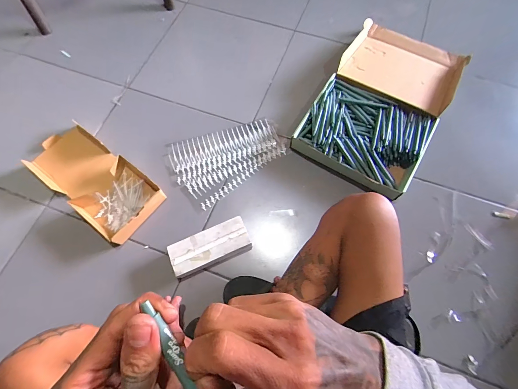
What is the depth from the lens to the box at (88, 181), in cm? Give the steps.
Edges: (47, 138), (142, 224)
Physical span across the line of sight ~ 32.7 cm
Span in pixels = sqrt((142 - 47)**2 + (224 - 138)**2) = 128 px
Focal length ~ 270 px
Depth = focal length * physical span / span in pixels = 270 * 32.7 / 128 = 69.0 cm
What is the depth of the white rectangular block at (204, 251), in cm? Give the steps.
Edges: (170, 264), (247, 231)
Physical span across the line of sight ~ 19.5 cm
Span in pixels = sqrt((247 - 170)**2 + (264 - 231)**2) = 84 px
Depth = focal length * physical span / span in pixels = 270 * 19.5 / 84 = 62.7 cm
